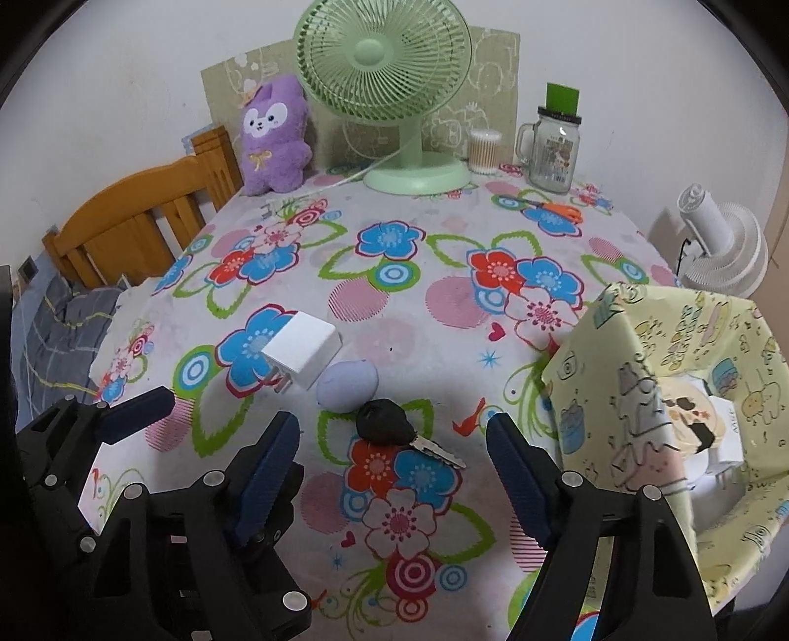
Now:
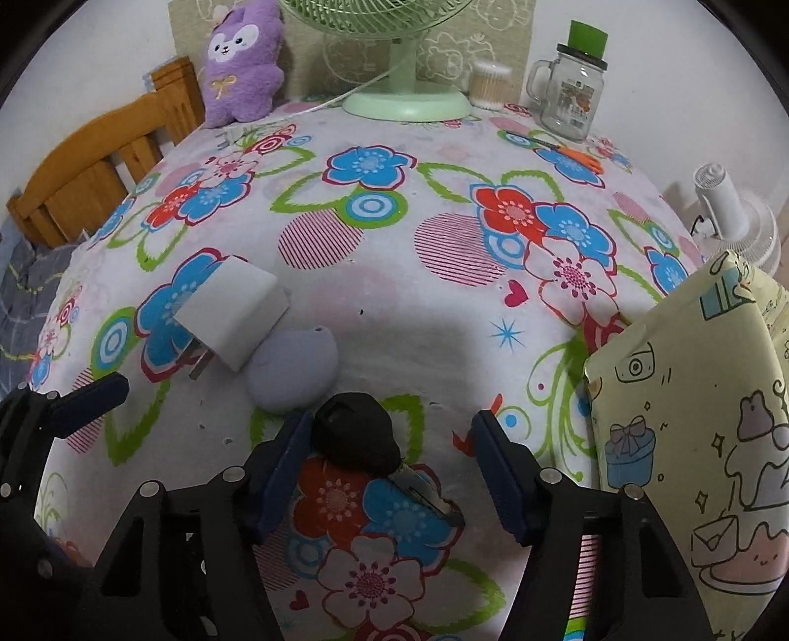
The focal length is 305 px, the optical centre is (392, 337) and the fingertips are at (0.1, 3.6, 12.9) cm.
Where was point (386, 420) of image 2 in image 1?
[402, 415]
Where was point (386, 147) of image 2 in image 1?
[402, 221]
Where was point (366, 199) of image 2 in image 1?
[390, 269]
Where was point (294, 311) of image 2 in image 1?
[345, 349]
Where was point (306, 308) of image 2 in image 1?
[353, 347]
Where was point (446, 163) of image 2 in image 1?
[448, 234]
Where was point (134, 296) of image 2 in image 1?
[211, 336]
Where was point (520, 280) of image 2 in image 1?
[500, 322]
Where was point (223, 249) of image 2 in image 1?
[286, 305]
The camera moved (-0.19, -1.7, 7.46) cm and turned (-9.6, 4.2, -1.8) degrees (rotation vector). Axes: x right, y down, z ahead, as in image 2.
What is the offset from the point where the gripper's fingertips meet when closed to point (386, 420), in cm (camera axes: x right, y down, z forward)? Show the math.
In image 1: (402, 415)
Lens distortion: small
Without the rotation = (402, 415) rotated by (9.6, -4.2, 1.8) degrees = (378, 362)
Shift in y = 362 − 420 = -58 px
Pixels from centre = 362 − 337 = 25 px
Depth = (focal length × move down − pixels from centre × move ahead) ÷ shift = (305 × (-1.7) − 25 × 7.46) ÷ (-58) = (-518.5 − 186.5) ÷ (-58) = -705 ÷ (-58) = 12.2 cm
Right of the camera = (x − centre x) × depth ÷ focal length = (386 − 392) × 12.2 ÷ 305 = -0.2 cm
Down from the camera = (y − centre y) × depth ÷ focal length = (420 − 337) × 12.2 ÷ 305 = 3.3 cm
From the fingertips = (right, down, depth) − fingertips = (-0.2, 3.3, 12.2) − (0.1, 3.6, 12.9) = (-0.3, -0.3, -0.7) cm
Would the fingertips close on that exact spot? yes
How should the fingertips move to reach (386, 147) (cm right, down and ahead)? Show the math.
In image 1: (402, 221)
Lens distortion: too large to triangulate
Estimated depth ≈ 24.3 cm
Right of the camera ≈ -0.5 cm
Down from the camera ≈ -17.7 cm
From the fingertips = (right, down, depth) − fingertips = (-0.5, -17.7, 24.3) − (0.1, 3.6, 12.9) = (-0.6, -21.3, 11.4) cm
Would the fingertips close on that exact spot? no
